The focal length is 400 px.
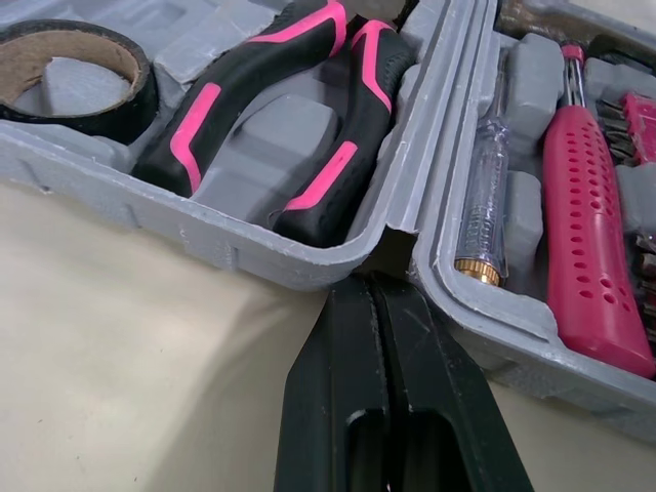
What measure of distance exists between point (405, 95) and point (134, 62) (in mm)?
75

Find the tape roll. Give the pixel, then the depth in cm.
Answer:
(145, 97), 10.3 cm

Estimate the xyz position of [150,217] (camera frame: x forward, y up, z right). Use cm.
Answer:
(8.4, 0.6, -3.8)

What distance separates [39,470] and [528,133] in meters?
0.154

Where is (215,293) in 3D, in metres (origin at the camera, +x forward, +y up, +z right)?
(0.091, -0.010, -0.026)

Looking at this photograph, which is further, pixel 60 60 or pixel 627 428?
pixel 60 60

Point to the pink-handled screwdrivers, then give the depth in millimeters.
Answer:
(595,236), 101 millimeters

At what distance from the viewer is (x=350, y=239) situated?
3.41 inches

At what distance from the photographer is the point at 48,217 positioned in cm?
9.4

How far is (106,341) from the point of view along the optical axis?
84mm

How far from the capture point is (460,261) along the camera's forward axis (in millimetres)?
92

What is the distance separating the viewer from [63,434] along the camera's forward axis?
76 millimetres

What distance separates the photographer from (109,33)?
108 mm

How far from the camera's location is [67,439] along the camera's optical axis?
0.247 feet

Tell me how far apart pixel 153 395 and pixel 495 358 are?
0.228ft

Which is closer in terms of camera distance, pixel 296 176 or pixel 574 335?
pixel 574 335

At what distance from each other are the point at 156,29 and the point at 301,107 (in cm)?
5.6

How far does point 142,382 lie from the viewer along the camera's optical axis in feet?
0.267
